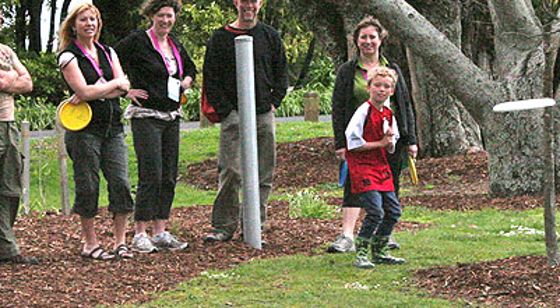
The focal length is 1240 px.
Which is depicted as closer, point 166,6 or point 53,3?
point 166,6

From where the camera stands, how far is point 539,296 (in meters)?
7.38

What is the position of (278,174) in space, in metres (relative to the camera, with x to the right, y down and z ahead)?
(-0.02, 0.27, 15.95)

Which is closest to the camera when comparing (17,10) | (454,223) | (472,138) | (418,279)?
(418,279)

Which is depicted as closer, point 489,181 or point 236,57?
point 236,57

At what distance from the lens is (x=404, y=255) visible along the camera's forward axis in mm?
8964

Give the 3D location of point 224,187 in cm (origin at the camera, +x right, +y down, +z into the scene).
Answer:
(-43, 26, 962)

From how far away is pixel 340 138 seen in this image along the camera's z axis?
28.3 ft

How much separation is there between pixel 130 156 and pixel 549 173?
12636 mm

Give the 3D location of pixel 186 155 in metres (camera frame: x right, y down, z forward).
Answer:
(-1.37, 0.02, 18.09)

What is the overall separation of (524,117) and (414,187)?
2.02 meters

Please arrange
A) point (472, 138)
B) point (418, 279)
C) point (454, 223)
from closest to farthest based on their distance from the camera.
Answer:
point (418, 279) < point (454, 223) < point (472, 138)

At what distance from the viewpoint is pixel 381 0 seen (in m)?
12.1

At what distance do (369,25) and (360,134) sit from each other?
4.18ft

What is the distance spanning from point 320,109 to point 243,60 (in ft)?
56.5

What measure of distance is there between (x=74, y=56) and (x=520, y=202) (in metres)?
5.31

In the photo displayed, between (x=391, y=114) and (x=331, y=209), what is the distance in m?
3.79

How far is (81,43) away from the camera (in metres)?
8.70

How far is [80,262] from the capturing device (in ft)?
28.4

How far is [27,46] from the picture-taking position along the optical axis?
102 feet

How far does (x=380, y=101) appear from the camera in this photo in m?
8.31

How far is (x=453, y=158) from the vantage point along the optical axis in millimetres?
16222
